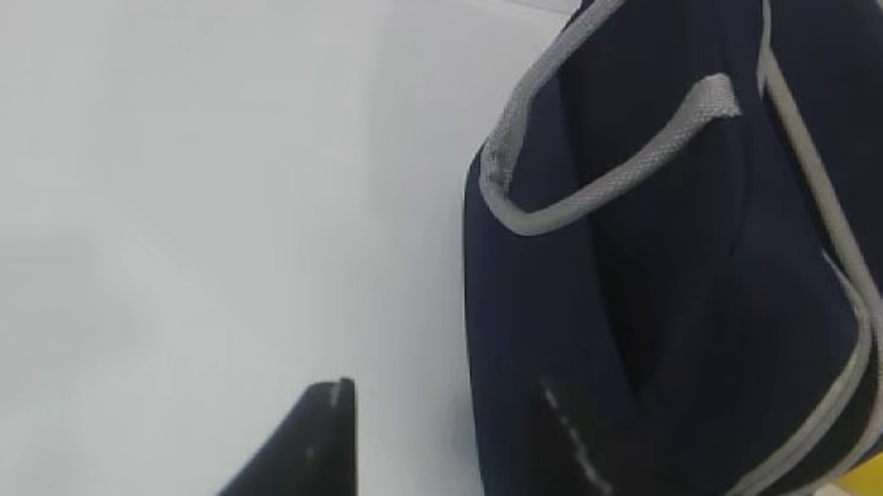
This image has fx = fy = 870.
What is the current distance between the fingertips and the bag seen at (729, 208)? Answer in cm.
roughly 17.7 cm
